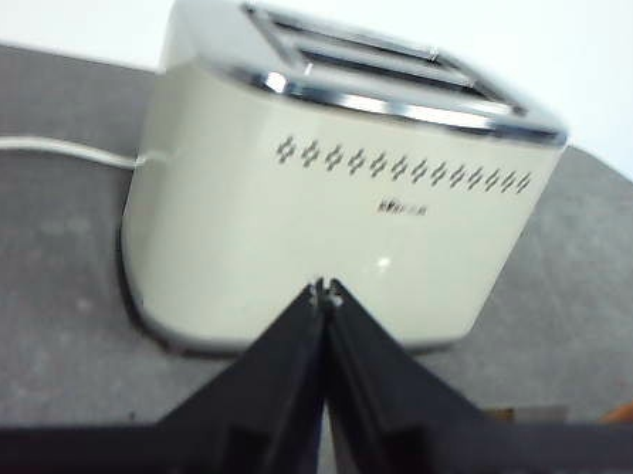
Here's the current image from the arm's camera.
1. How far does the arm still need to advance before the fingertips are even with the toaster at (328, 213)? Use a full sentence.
Looking down the gripper's axis, the fingertips are behind the toaster at (328, 213) by 19.7 cm.
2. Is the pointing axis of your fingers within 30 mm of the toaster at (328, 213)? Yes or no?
no
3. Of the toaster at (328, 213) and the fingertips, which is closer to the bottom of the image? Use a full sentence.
The fingertips are nearer the bottom of the image than the toaster at (328, 213).
